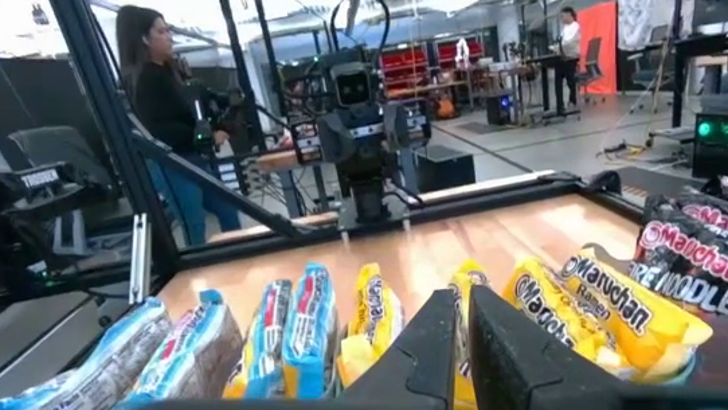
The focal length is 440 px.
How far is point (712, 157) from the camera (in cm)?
307.8
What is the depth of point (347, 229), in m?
0.731
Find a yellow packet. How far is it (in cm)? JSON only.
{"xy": [660, 334], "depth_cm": 24.4}
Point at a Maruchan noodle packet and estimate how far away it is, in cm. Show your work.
Position in the image: (310, 324)
Edges: (285, 329), (333, 333)
Size in pixels = sqrt((333 - 285)^2 + (333 - 329)^2) = 48 px
Physical size ≈ 3.0 cm
Depth = focal length * physical size / size in pixels = 440 * 3.0 / 48 = 27.5 cm
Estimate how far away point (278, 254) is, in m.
0.715
